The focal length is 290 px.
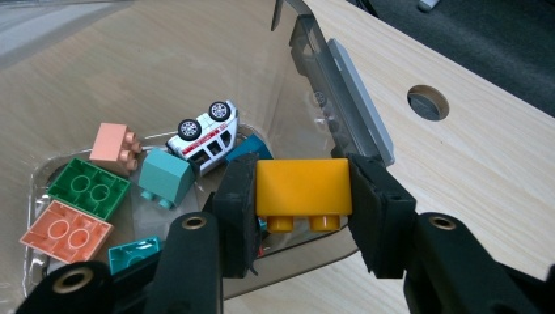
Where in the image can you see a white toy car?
(204,135)

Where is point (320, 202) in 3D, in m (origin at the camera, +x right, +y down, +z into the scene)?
(0.014, 0.015, 0.093)

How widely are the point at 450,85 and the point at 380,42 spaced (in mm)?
99

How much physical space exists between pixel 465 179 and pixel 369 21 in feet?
0.742

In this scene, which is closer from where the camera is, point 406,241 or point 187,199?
point 406,241

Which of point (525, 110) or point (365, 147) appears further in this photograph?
point (525, 110)

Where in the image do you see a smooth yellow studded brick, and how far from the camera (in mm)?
(301, 187), 94 mm

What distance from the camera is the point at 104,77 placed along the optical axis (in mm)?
204

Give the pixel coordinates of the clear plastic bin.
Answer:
[340, 92]

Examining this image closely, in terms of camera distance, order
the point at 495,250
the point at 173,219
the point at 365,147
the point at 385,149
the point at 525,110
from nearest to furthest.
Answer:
the point at 365,147 < the point at 385,149 < the point at 173,219 < the point at 495,250 < the point at 525,110

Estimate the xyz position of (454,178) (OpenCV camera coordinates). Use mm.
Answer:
(177, 22, 281)

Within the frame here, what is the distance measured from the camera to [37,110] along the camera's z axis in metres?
0.211

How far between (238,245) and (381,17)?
1533 mm

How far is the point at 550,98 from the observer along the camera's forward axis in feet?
4.154

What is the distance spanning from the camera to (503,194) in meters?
0.281

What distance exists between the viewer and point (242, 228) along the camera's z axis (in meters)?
0.073

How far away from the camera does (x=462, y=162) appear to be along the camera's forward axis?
291mm

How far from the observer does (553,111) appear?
123.2cm

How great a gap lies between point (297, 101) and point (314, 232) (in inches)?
4.54

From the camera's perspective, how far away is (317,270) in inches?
9.00
